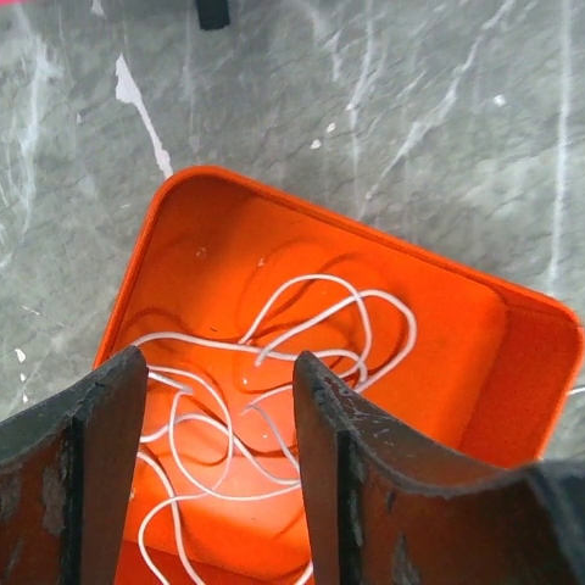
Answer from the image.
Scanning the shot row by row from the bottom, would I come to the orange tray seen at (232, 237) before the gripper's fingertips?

No.

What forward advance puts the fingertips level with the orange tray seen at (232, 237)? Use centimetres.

9.9 centimetres more.

